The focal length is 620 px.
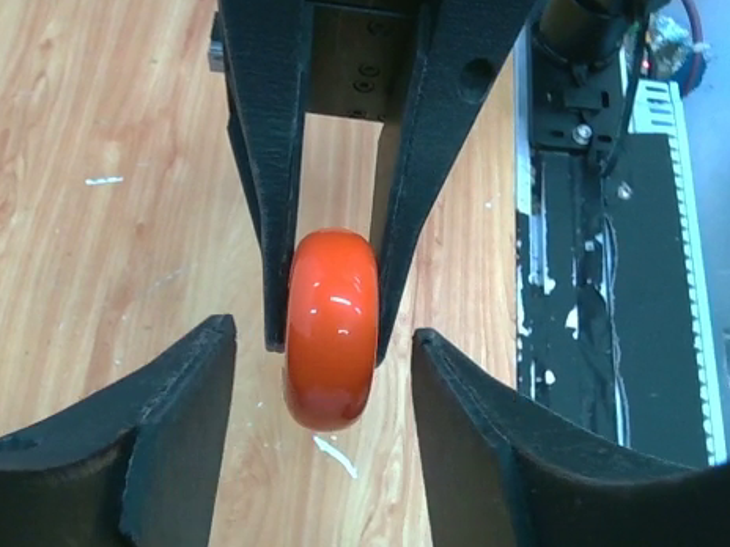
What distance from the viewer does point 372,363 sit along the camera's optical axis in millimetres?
138

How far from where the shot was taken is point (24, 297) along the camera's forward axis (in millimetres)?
391

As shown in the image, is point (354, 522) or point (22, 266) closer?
point (354, 522)

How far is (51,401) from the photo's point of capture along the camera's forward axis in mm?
370

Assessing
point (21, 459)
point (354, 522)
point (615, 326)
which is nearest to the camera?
point (21, 459)

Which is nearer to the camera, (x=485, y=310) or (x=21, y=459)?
(x=21, y=459)

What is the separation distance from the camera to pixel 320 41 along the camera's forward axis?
0.527 feet

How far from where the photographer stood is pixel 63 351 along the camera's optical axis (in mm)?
382

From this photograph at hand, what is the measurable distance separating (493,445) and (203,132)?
0.410 m

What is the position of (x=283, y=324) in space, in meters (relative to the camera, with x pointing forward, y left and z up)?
(0.160, 0.021, -0.013)

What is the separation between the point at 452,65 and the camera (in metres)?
0.134

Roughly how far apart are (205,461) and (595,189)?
40.1 centimetres

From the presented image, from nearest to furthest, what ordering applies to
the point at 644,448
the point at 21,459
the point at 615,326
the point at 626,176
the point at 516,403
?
the point at 21,459, the point at 516,403, the point at 644,448, the point at 615,326, the point at 626,176

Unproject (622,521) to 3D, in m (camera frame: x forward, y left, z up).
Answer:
(0.049, -0.020, -0.019)

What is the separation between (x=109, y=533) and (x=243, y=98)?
0.099m

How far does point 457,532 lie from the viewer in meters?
0.094

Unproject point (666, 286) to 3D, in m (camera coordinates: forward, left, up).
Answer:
(0.428, -0.203, -0.009)

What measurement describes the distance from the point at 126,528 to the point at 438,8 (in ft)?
0.362

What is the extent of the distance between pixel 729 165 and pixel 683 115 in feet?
0.165

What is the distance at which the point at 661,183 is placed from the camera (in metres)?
0.456

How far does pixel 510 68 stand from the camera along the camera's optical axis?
48.6 cm

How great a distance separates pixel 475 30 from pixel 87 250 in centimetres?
35.1

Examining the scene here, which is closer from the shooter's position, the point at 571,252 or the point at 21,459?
the point at 21,459
